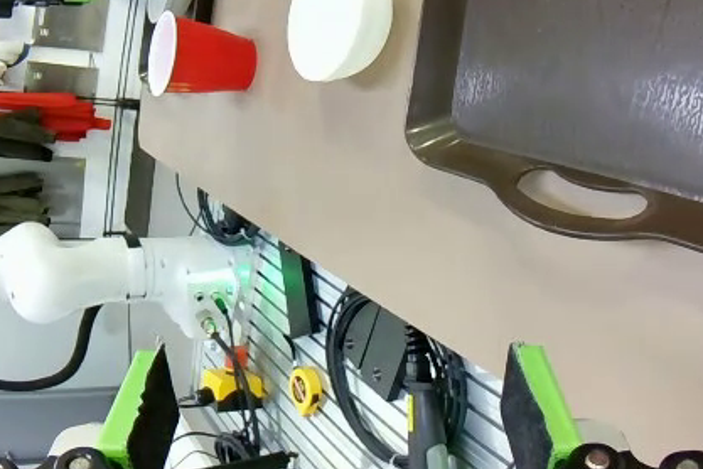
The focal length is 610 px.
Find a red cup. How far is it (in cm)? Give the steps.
Pixel: (196, 56)
Opposite edges: (201, 24), (201, 91)
Size in the image = 91 - 24 = 67 px
Real size ≈ 7.7 cm
Distance from the camera = focal length · real size / size in the image = 610 · 7.7 / 67 = 70.1 cm
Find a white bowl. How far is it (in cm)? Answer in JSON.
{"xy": [343, 0], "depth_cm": 45.9}
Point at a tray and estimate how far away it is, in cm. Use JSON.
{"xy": [638, 29], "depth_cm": 29.2}
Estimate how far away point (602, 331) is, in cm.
31.0
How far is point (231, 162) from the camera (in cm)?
75.7
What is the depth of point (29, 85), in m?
3.755
